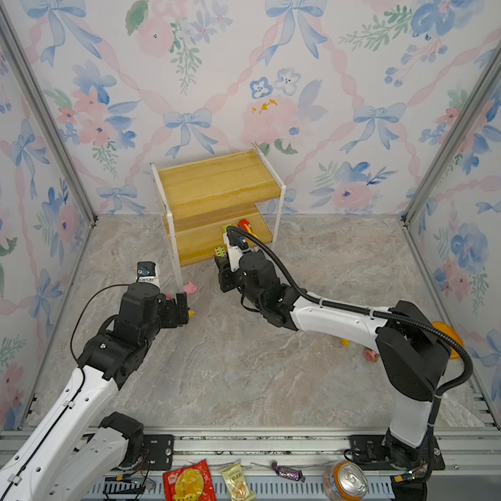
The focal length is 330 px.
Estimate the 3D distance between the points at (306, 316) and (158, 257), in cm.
64.1
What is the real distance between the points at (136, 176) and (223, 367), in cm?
68.6
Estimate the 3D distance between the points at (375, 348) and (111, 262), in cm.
86.7
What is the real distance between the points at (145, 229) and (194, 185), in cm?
42.9
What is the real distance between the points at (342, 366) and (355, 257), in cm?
39.6
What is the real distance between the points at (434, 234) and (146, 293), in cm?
101.4
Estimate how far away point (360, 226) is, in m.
1.22
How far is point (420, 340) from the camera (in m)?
0.53
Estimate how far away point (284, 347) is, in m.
0.92
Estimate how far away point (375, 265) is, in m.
1.10
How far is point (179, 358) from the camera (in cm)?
90.1
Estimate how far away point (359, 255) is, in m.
1.13
